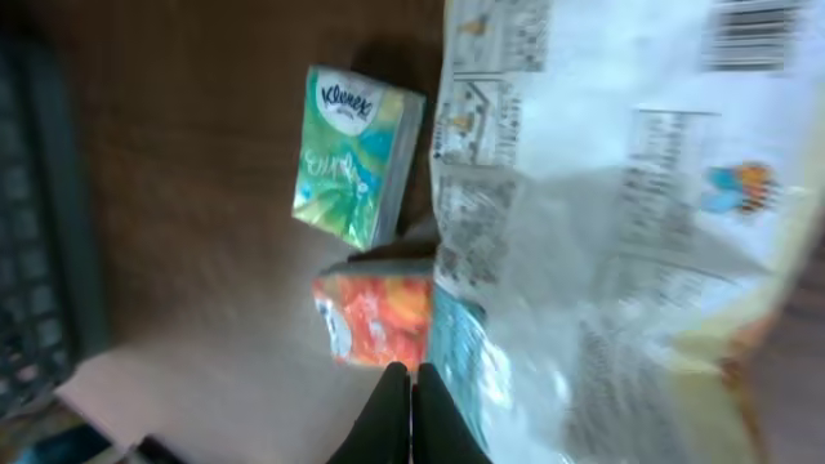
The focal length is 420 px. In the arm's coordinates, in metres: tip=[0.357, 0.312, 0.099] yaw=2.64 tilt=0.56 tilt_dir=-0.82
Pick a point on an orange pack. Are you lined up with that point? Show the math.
Orange pack: pixel (380, 316)
Going straight down, the gripper lands at: (503, 287)
Offset right in the picture ≈ -0.063 m
Offset up in the picture ≈ -0.033 m
Picture right, in the arm's axes = (cos(yaw), sin(yaw)) = (cos(2.64), sin(2.64)) = (-0.877, 0.481)
Picture up, in the arm's axes = (-sin(yaw), cos(yaw)) = (-0.481, -0.877)
Move = offset right × picture right + offset up × picture up = -0.063 × (-0.877, 0.481) + (-0.033) × (-0.481, -0.877) = (0.071, -0.001) m
Goal = tip + move = (0.357, 0.312) + (0.071, -0.001) = (0.428, 0.311) m
Length of the move = √(0.071² + (-0.001)²) = 0.071 m
Lined up (within 0.02 m)? 0.071 ≥ 0.02, so no
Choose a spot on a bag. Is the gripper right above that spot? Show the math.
Bag: pixel (619, 193)
Going straight down, the gripper lands at: (503, 287)
Offset right in the picture ≈ 0.033 m
Offset up in the picture ≈ 0.035 m
Picture right, in the arm's axes = (cos(yaw), sin(yaw)) = (cos(2.64), sin(2.64)) = (-0.877, 0.481)
Picture up, in the arm's axes = (-sin(yaw), cos(yaw)) = (-0.481, -0.877)
Move = offset right × picture right + offset up × picture up = 0.033 × (-0.877, 0.481) + 0.035 × (-0.481, -0.877) = (-0.046, -0.015) m
Goal = tip + move = (0.357, 0.312) + (-0.046, -0.015) = (0.311, 0.297) m
Length of the move = √((-0.046)² + (-0.015)²) = 0.048 m
Lined up (within 0.02 m)? 0.048 ≥ 0.02, so no
